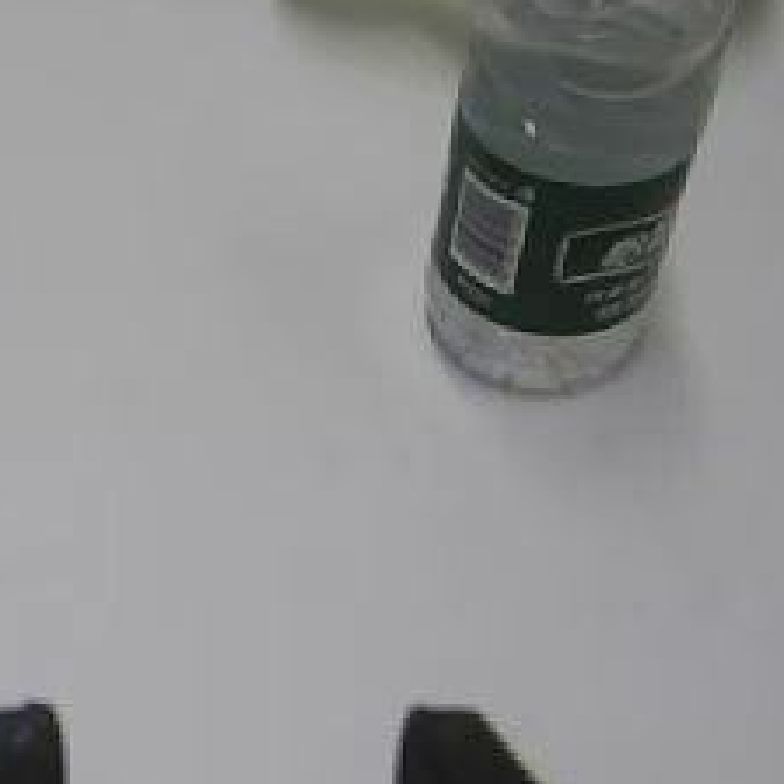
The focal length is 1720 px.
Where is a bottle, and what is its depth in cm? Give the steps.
Location: (600, 5)
Edge pixels: (474, 20), (717, 74)
Apparent span = √((717 - 474)² + (74 - 20)²) = 249 px
True span ≈ 5.5 cm
Distance = focal length · true span / apparent span = 1720 · 5.5 / 249 = 38.0 cm
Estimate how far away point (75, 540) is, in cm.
42.3
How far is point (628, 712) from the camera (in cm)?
39.2
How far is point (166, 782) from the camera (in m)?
0.380
